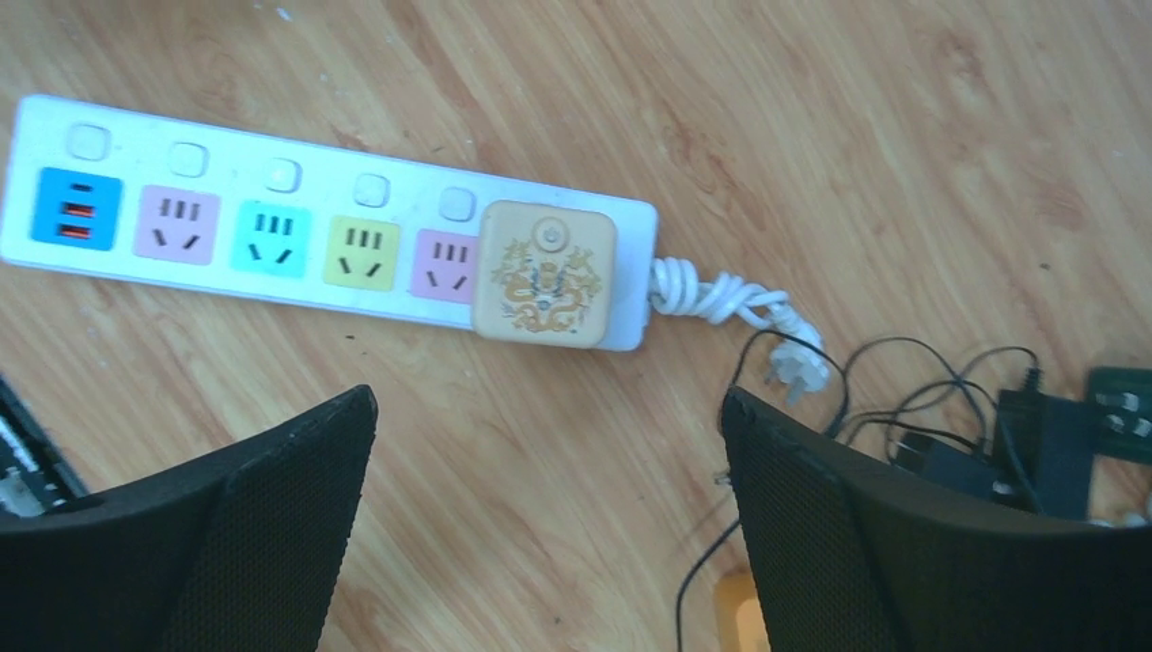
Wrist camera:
Q1. Suppose the white power strip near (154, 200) is dragged straight away from the beige cube plug. Which way does it move in the camera's view, left or right? Answer in JSON.
A1. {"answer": "left"}

Q2. In image pixels, stepping by dx = x of the beige cube plug minus x of the white power strip moves you which way, left or right? Answer in JSON.
A2. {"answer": "right"}

Q3. If the robot must leave behind whichever item appears nearer the bottom of the photo, which of the beige cube plug or the white power strip does it take? Answer in JSON.
A3. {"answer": "the white power strip"}

